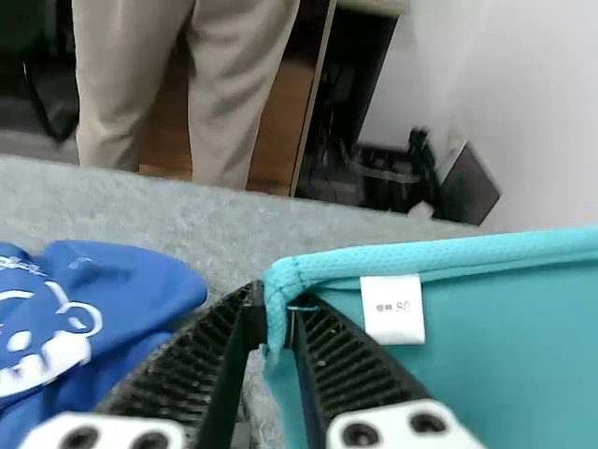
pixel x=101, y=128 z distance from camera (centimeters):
81
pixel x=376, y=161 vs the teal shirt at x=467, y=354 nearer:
teal shirt at x=467, y=354
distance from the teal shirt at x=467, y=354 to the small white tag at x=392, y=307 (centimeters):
4
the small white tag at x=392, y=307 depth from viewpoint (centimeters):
13
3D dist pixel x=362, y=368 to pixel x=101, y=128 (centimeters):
83
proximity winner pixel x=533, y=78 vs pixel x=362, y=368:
pixel x=362, y=368
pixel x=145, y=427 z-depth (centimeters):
7
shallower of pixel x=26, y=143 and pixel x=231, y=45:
pixel x=231, y=45
